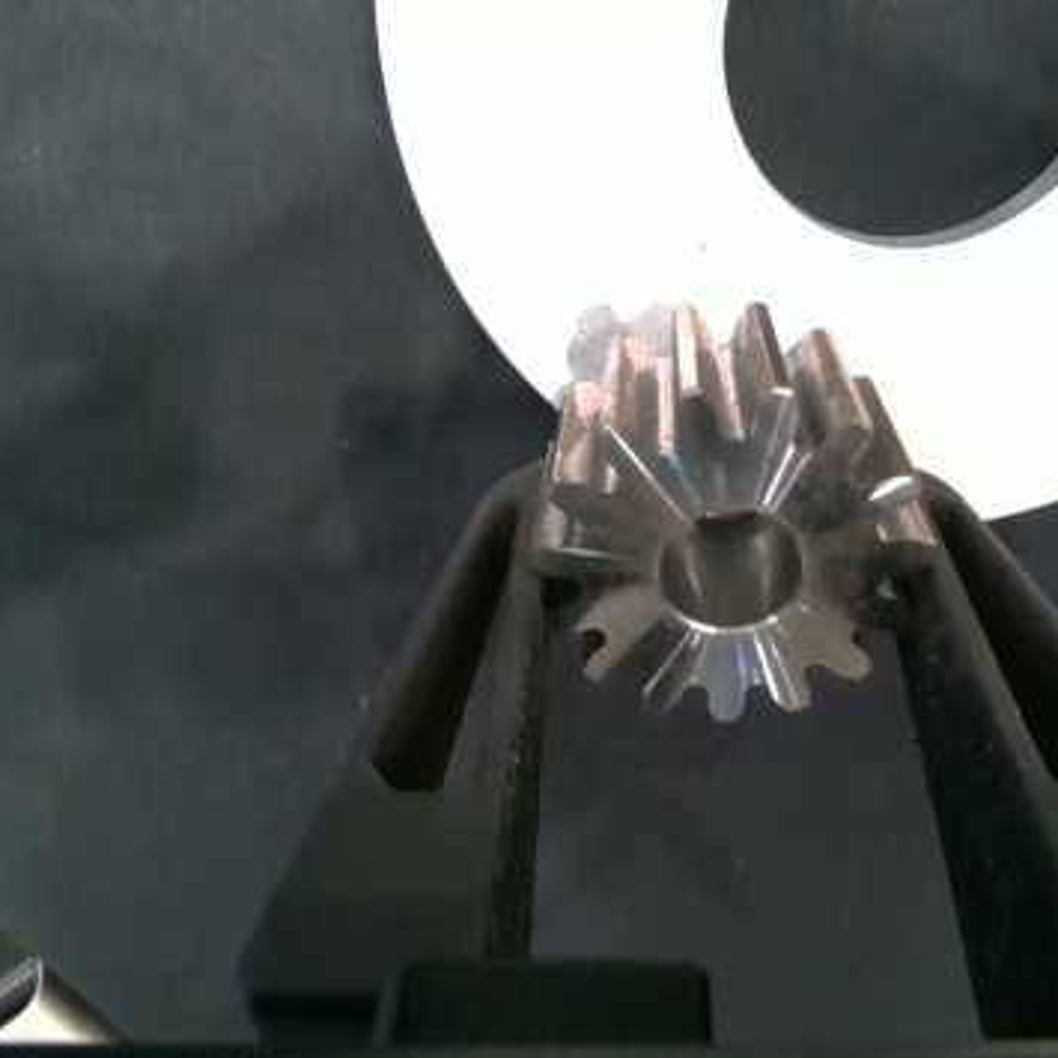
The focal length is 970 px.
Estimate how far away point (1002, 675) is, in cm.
9.2
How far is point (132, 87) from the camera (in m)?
0.132
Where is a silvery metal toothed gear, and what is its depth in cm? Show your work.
Location: (734, 523)
Edges: (546, 472), (925, 551)
Apparent size = sqrt((925 - 546)^2 + (551 - 472)^2) = 387 px
Real size ≈ 3.9 cm
Depth = focal length * real size / apparent size = 970 * 3.9 / 387 = 9.8 cm
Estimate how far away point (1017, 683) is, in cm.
9.1
